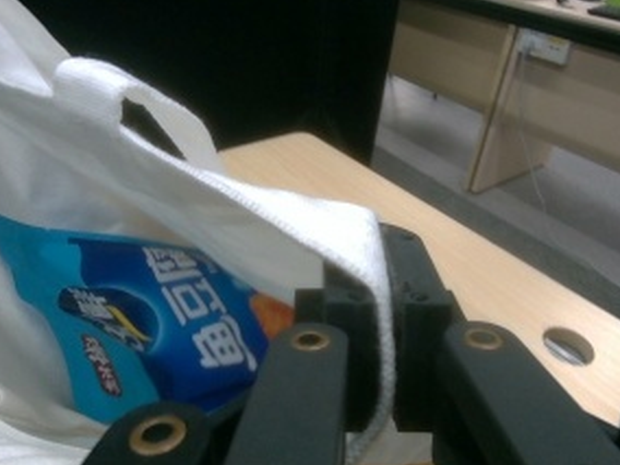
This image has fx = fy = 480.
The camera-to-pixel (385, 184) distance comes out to 0.71 m.
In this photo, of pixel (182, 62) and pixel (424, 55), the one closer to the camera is pixel (182, 62).
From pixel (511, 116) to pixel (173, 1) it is 1.23 m.
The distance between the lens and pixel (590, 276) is 1.59 m.
